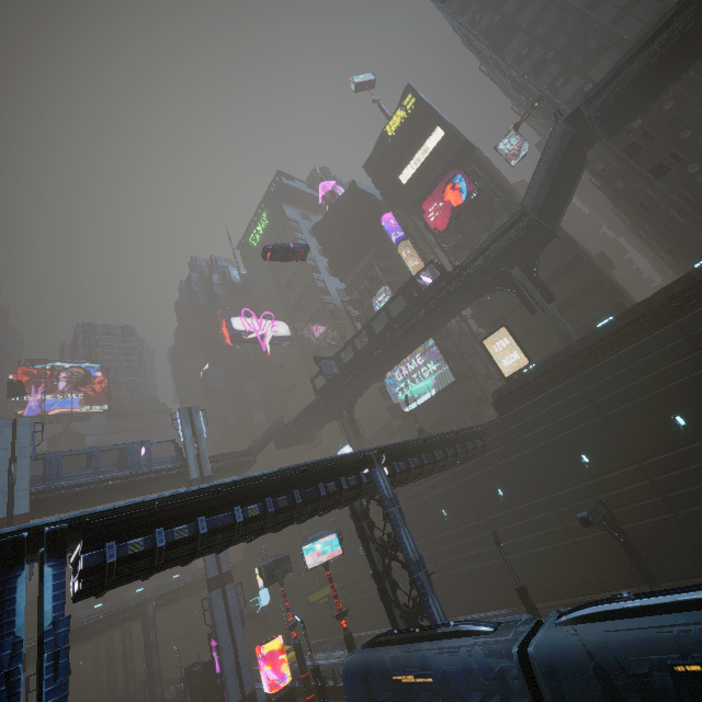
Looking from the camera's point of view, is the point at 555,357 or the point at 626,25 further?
the point at 626,25

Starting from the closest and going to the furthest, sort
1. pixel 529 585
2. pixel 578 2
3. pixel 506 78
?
pixel 529 585, pixel 578 2, pixel 506 78

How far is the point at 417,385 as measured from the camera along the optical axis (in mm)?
45094

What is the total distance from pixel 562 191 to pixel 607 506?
22.8 meters

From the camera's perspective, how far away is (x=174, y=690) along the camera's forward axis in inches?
1902

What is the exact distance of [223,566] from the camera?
32.4 meters

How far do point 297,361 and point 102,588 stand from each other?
62.4 meters

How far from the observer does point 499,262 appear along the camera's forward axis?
29875 mm

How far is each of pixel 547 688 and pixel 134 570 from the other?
11878mm

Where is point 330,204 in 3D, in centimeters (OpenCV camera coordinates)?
(-364, -2624, 6291)

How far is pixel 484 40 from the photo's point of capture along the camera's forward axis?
127ft

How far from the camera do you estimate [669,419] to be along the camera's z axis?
20016 mm

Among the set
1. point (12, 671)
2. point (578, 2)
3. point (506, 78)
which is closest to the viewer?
point (12, 671)

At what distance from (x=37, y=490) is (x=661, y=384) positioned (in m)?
45.1

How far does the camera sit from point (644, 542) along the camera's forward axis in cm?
2061

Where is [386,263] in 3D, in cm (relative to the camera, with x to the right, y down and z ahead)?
(538, -1315, 5294)

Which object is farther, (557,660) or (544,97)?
(544,97)

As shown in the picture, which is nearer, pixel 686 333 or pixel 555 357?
pixel 686 333

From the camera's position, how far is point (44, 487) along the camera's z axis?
29.2 metres

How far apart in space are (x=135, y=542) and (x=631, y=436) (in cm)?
2584

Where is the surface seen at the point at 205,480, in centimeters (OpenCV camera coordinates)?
(-1482, 1325, 3578)

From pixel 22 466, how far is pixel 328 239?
48036 mm

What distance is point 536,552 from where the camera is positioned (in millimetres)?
24594
